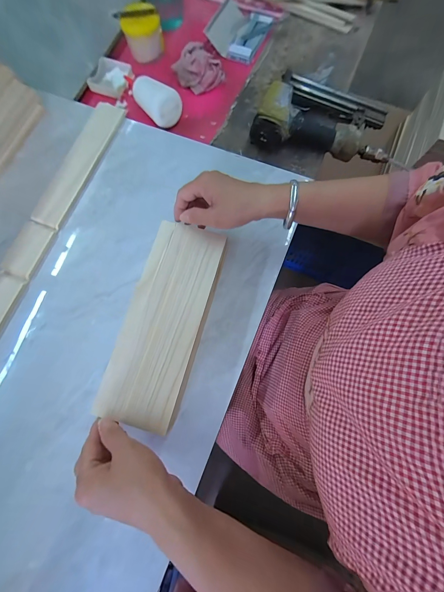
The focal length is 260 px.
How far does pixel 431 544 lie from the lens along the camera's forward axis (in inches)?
5.21

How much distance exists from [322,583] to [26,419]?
1.371 ft

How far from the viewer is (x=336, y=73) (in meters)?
0.549

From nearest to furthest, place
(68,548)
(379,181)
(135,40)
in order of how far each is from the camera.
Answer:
(379,181) < (68,548) < (135,40)

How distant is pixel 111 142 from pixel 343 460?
1.937ft

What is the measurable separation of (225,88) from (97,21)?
34.2cm

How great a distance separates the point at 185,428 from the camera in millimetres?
371

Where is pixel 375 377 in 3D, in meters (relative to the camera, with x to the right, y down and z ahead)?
(0.106, 0.057, 0.177)

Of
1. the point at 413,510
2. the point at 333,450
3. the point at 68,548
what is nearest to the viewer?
the point at 413,510

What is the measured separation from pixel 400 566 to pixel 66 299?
0.472 m

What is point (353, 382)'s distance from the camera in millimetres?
191

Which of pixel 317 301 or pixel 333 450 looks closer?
pixel 333 450

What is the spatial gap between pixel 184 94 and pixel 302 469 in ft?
2.339

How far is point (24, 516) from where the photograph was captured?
1.159ft

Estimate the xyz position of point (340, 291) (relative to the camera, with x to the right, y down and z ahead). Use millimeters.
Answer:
(224, -8, 483)

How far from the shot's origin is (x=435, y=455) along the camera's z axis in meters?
0.135

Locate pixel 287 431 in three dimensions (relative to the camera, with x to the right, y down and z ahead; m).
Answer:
(0.096, 0.199, 0.375)

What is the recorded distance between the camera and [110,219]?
458 millimetres

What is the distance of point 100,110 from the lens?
508 millimetres

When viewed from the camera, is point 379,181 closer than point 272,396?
Yes

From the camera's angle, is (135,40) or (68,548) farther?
(135,40)

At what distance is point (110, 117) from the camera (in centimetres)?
50.3

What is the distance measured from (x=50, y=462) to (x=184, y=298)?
30.7 centimetres
